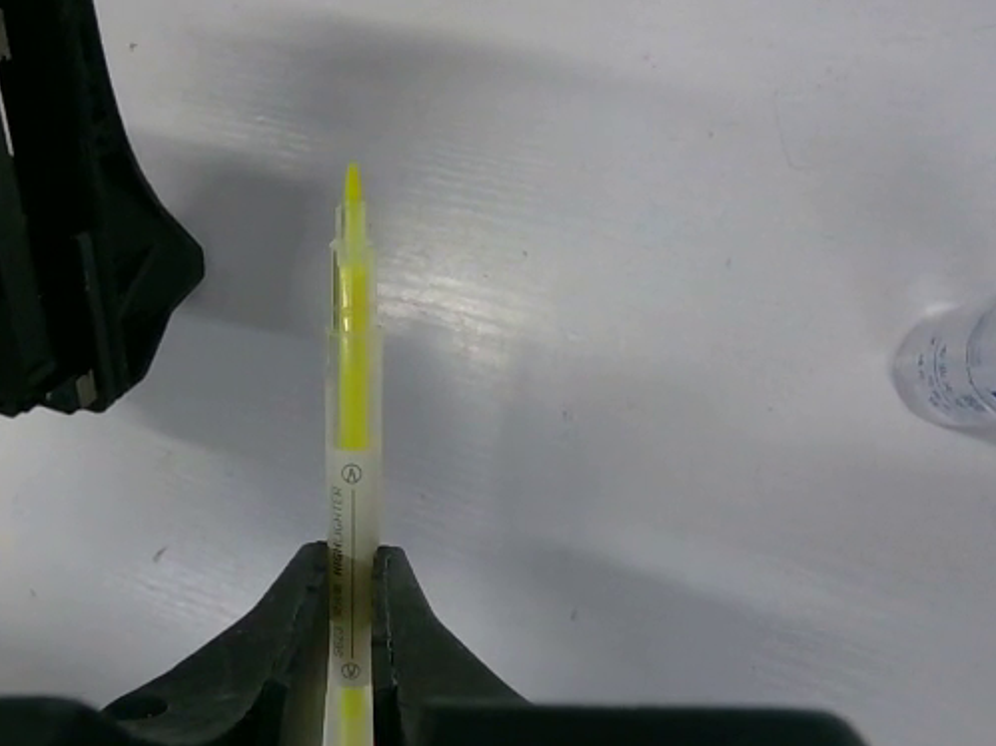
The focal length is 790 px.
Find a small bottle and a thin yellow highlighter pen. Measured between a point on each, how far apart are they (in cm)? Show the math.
Small bottle: at (949, 366), depth ≈ 18.2 cm
Thin yellow highlighter pen: at (354, 429), depth ≈ 13.2 cm
Offset in the image plane ≈ 13.9 cm
Depth offset = 18.2 − 13.2 = 5.0 cm
Distance = √(offset in the image plane² + depth offset²) = √(13.9² + 5.0²) = 14.8 cm
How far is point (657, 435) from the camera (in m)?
0.234
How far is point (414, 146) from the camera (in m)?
0.249
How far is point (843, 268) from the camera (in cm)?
21.9
